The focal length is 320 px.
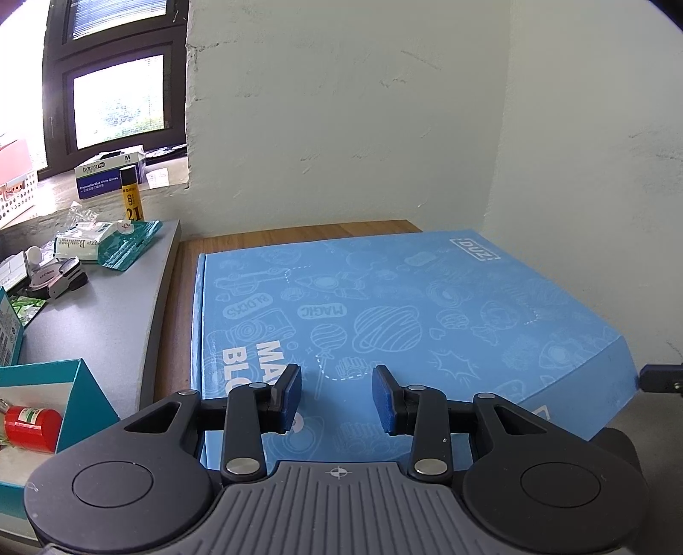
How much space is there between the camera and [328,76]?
41.4 centimetres

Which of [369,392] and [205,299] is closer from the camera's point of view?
[369,392]

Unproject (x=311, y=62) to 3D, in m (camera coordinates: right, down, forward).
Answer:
(-0.039, -0.363, 0.394)

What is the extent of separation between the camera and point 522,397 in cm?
16.5

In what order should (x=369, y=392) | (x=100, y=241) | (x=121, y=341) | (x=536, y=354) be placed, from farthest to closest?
(x=100, y=241) → (x=121, y=341) → (x=536, y=354) → (x=369, y=392)

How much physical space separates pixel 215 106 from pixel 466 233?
0.41 meters

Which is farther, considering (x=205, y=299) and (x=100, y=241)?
(x=100, y=241)

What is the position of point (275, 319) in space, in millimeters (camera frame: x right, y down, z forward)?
(-42, 15, 216)

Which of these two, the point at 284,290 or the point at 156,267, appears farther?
the point at 156,267

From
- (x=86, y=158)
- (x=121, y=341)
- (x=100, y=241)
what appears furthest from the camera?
(x=86, y=158)

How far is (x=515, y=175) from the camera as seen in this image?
0.54 meters

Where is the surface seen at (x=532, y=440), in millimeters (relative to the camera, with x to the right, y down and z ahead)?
(49, 36, 63)

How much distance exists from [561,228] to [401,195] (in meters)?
0.31

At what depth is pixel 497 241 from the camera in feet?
2.07

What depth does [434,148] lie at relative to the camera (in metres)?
0.53

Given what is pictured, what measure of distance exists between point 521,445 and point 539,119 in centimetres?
62.0

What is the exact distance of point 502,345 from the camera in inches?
8.02

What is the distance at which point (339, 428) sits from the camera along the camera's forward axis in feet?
0.48

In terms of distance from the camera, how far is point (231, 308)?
0.22 meters

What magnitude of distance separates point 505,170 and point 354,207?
13.21 inches

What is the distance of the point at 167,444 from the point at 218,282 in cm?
20.4

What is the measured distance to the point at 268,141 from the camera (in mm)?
451

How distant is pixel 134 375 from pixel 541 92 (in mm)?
714
